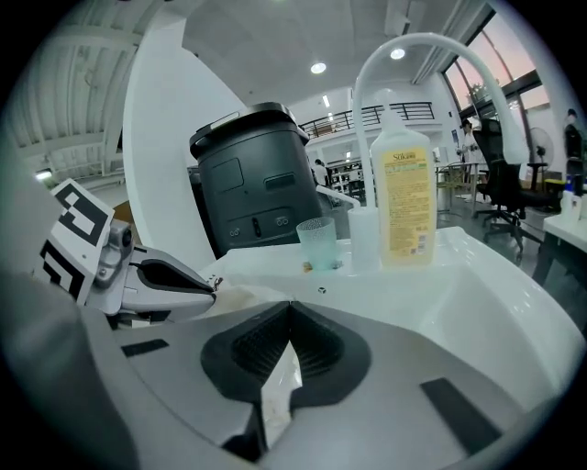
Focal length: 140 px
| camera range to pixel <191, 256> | 50.9 cm |
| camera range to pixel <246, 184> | 54.3 cm |
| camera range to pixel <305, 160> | 56.8 cm |
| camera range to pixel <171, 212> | 44.6 cm |
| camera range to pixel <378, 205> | 20.4 cm |
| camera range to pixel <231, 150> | 50.7 cm |
